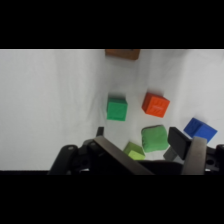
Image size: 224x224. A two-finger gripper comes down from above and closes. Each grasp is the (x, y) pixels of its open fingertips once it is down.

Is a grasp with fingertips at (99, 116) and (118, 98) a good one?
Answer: No

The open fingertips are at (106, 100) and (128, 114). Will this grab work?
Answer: Yes

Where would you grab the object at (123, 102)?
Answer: [[104, 107], [128, 109]]

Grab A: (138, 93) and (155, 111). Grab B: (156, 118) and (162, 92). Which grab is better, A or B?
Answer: B

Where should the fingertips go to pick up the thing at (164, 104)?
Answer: [[150, 116], [155, 90]]

